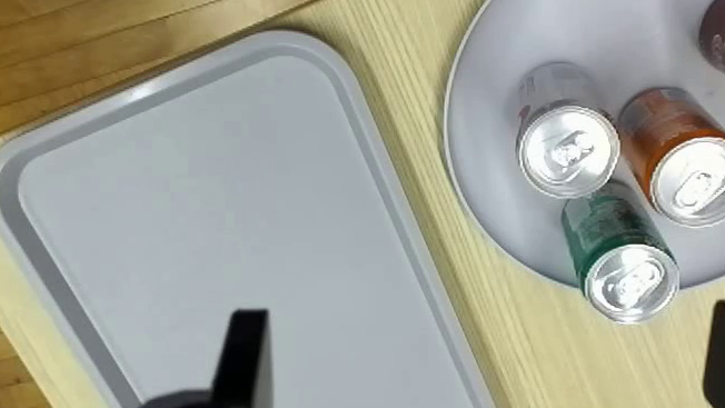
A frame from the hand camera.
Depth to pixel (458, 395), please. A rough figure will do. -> approximately 65 cm
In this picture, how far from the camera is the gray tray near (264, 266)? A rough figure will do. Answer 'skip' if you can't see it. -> approximately 62 cm
